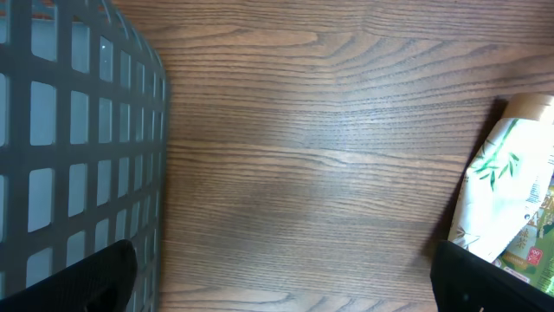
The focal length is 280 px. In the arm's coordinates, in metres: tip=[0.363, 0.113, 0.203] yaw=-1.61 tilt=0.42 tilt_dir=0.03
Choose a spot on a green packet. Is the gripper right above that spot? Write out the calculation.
Green packet: at (525, 260)
Where the gripper would land: (283, 181)
Gap right in the picture ≈ 0.233 m
Gap up in the picture ≈ -0.068 m
Picture right, in the arm's axes = (cos(yaw), sin(yaw)) = (cos(-1.61), sin(-1.61)) = (-0.039, -0.999)
Picture up, in the arm's axes = (-sin(yaw), cos(yaw)) = (0.999, -0.039)
Move = gap right * picture right + gap up * picture up = 0.233 * (-0.039, -0.999) + (-0.068) * (0.999, -0.039) = (-0.077, -0.230) m
Goal = tip + move = (0.363, 0.113) + (-0.077, -0.230) = (0.286, -0.117) m
Distance to move = sqrt((-0.077)^2 + (-0.230)^2) = 0.243 m
Lined up (within 0.02 m)? 0.243 >= 0.02, so no
